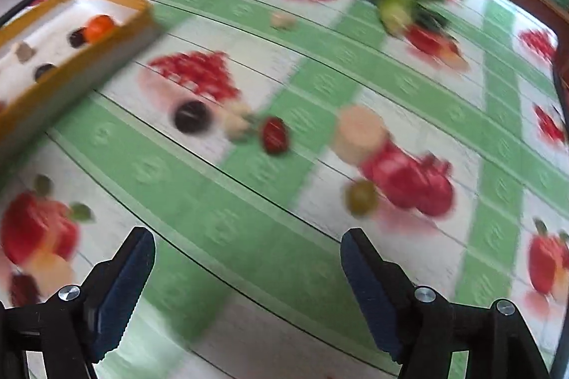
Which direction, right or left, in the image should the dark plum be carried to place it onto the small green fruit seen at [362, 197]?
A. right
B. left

A. right

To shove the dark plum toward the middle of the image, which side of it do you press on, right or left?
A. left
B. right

A. left

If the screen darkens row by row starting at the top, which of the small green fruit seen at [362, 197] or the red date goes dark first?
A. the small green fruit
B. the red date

B. the red date

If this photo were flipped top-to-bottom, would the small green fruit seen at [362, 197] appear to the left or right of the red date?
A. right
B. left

A. right

